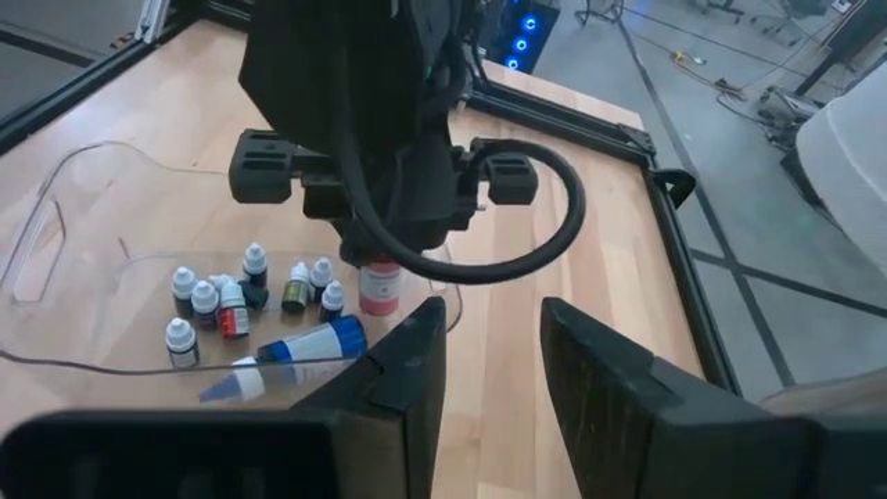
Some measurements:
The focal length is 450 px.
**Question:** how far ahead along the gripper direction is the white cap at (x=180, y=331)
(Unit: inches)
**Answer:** about 6.7 inches

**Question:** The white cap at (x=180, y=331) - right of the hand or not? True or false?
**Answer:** false

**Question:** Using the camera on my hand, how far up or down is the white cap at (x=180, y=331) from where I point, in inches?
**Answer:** down: 4.2 inches

